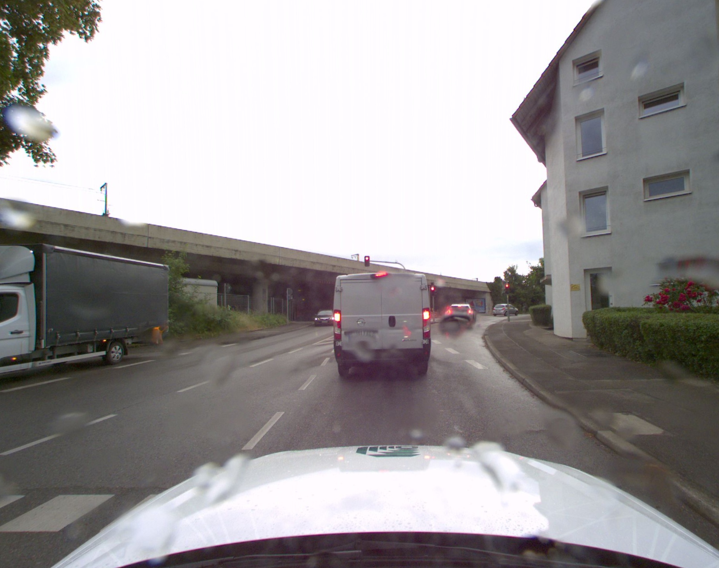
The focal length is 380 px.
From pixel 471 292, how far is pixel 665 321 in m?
66.5

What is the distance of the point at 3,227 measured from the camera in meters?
23.4

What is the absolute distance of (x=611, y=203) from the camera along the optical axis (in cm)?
1232

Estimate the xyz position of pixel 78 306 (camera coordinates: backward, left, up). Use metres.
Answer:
(-10.53, 7.43, -0.61)

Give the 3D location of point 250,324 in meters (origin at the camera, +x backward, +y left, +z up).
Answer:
(-25.24, 7.09, -2.71)

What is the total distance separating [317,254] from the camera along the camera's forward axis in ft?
134

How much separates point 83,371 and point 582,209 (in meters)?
16.5

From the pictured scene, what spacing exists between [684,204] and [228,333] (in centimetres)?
2092

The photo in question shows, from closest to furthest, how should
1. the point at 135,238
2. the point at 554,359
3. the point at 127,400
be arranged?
the point at 127,400
the point at 554,359
the point at 135,238

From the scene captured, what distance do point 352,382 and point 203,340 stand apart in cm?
1377

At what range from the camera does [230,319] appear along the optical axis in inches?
881

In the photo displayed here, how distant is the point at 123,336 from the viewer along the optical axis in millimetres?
12086

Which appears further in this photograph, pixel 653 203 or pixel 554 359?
pixel 653 203

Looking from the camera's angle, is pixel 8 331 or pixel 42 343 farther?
pixel 42 343

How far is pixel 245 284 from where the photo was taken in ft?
156

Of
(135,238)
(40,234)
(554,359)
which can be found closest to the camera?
(554,359)

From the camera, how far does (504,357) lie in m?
9.74

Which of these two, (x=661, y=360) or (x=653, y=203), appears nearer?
(x=661, y=360)

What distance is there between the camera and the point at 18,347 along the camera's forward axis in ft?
29.7

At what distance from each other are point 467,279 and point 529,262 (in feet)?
103

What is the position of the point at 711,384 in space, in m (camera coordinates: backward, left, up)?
(-5.41, -5.43, -1.52)

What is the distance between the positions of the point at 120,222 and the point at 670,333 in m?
31.2

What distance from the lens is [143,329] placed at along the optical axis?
13.2 meters
